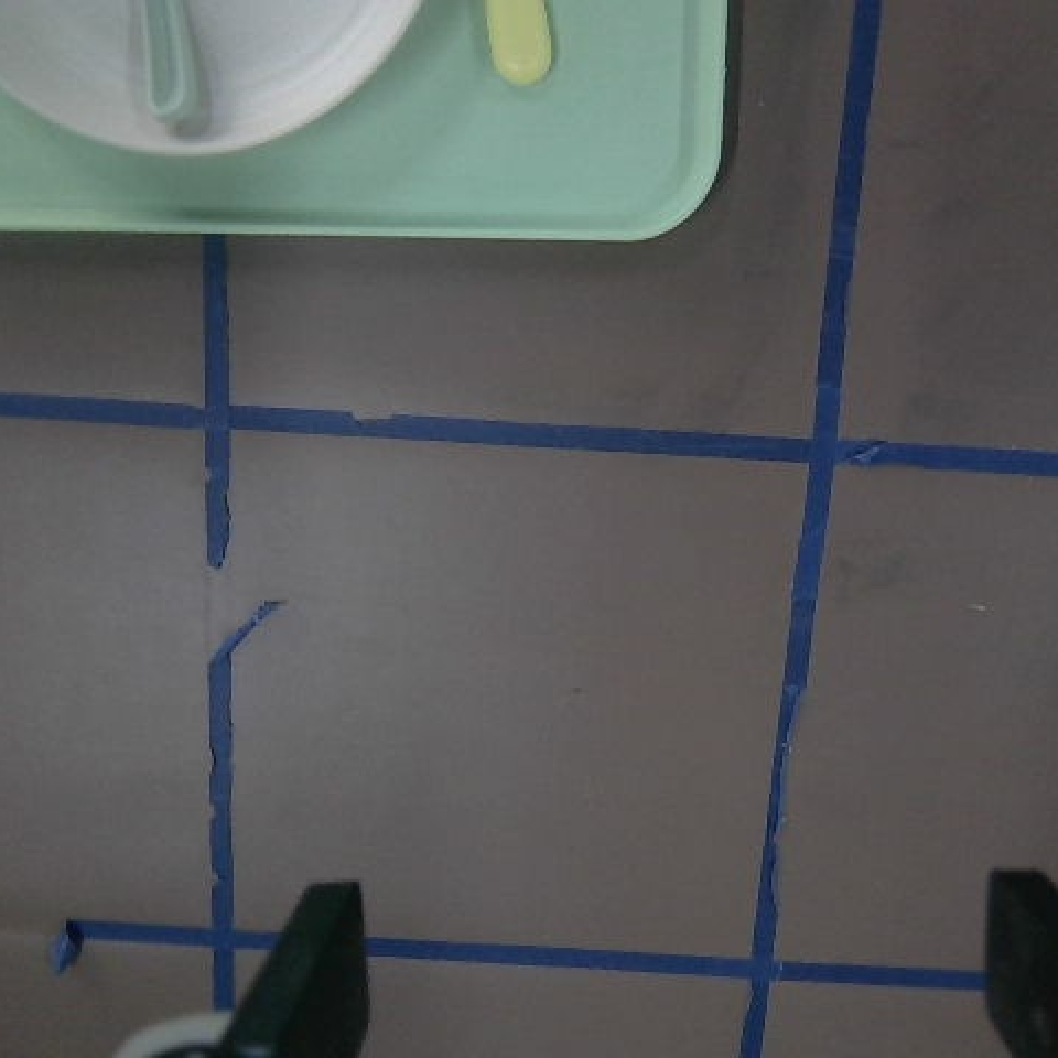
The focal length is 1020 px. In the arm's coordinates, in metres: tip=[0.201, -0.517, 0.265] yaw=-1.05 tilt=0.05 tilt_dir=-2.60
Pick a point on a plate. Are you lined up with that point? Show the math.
Plate: pixel (276, 65)
Where the gripper would land: (626, 573)
Offset right in the picture ≈ -0.126 m
Offset up in the picture ≈ 0.197 m
Picture right, in the arm's axes = (cos(yaw), sin(yaw)) = (cos(-1.05), sin(-1.05)) = (0.498, -0.867)
Picture up, in the arm's axes = (-sin(yaw), cos(yaw)) = (0.867, 0.498)
Move = offset right * picture right + offset up * picture up = -0.126 * (0.498, -0.867) + 0.197 * (0.867, 0.498) = (0.108, 0.207) m
Goal = tip + move = (0.201, -0.517) + (0.108, 0.207) = (0.309, -0.310) m
Length of the move = sqrt(0.108^2 + 0.207^2) = 0.233 m
Lined up (within 0.02 m)? 0.233 >= 0.02, so no
